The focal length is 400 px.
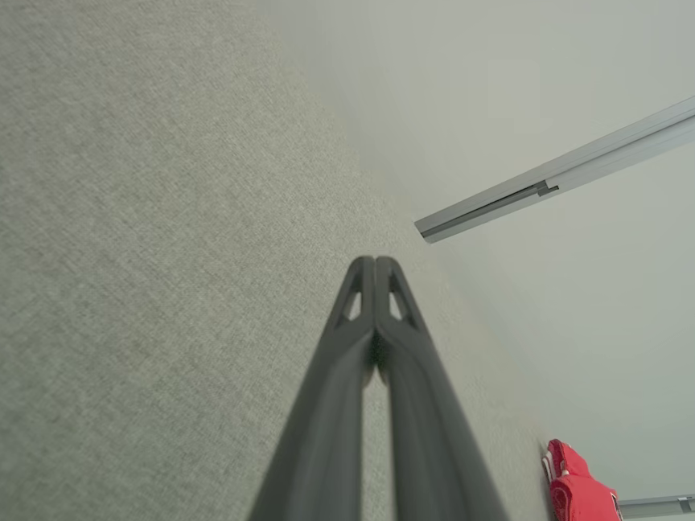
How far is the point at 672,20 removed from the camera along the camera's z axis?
47.9cm

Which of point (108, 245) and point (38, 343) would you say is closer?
point (38, 343)

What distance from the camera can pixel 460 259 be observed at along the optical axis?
2.619 ft

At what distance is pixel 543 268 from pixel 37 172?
0.786 metres

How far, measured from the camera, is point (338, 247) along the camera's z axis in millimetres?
285

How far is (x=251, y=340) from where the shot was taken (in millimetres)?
199

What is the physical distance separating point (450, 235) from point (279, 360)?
62.6cm

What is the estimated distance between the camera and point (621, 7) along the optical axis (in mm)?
490

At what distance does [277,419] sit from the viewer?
195 millimetres

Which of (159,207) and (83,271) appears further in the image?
(159,207)

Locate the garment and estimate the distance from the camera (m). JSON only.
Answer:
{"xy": [582, 498], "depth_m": 0.422}

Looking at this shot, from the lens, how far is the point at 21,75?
16.0 centimetres

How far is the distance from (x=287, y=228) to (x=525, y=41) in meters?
0.525

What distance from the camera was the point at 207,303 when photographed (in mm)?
188

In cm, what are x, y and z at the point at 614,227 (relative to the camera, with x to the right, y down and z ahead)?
(48.4, -6.0, 66.3)

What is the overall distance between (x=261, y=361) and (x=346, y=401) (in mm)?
143

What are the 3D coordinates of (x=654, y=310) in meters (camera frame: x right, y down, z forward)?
(0.613, 0.103, 0.725)

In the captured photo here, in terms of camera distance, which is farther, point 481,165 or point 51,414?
point 481,165
